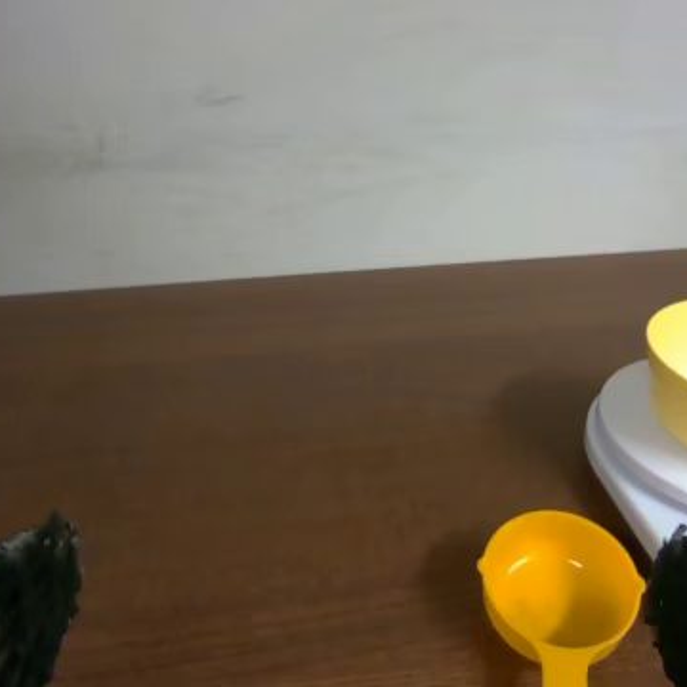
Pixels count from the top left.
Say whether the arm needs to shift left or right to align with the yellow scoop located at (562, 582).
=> Right.
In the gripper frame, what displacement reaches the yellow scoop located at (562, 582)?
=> Right 7.9 cm / down 13.3 cm / forward 12.0 cm.
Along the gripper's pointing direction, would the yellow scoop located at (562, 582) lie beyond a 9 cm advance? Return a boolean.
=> True
